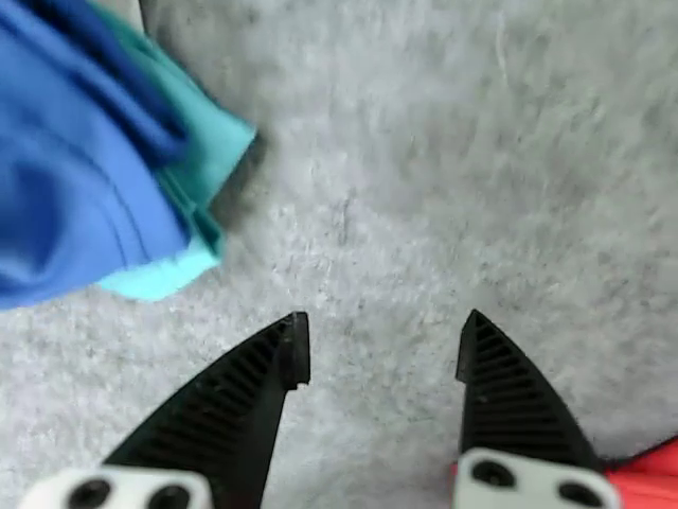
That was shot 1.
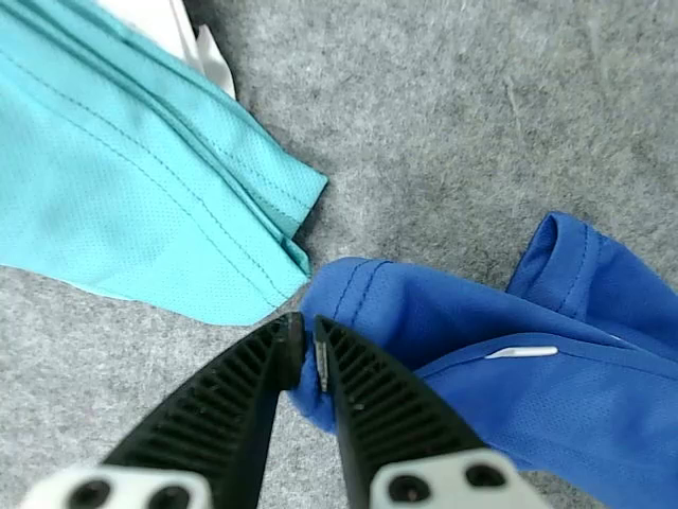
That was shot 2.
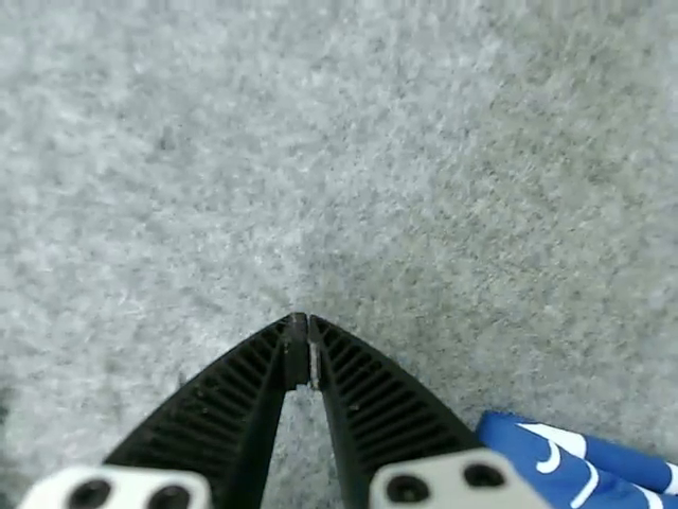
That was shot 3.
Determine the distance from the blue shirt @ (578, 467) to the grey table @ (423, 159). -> My estimate is 9.2 cm.
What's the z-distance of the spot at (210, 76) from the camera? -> I'd estimate 11.8 cm.
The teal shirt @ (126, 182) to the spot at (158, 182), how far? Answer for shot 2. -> approx 1.0 cm
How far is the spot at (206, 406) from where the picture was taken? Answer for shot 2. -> Roughly 9.3 cm from the viewpoint.
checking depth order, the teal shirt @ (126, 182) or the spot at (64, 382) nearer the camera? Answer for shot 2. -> the teal shirt @ (126, 182)
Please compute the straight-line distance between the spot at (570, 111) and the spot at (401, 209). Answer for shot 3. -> That's roughly 5.2 cm.
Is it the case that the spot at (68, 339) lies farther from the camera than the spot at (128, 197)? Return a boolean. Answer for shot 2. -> True
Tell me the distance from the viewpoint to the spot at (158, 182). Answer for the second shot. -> 15.7 cm or so.
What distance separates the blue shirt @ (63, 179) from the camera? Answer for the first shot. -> I'd estimate 12.2 cm.
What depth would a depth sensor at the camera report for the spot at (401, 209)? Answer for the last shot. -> Depth: 13.0 cm.
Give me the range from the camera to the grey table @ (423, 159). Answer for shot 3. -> Looks like 12.7 cm.
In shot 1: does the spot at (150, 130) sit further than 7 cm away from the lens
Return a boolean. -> True
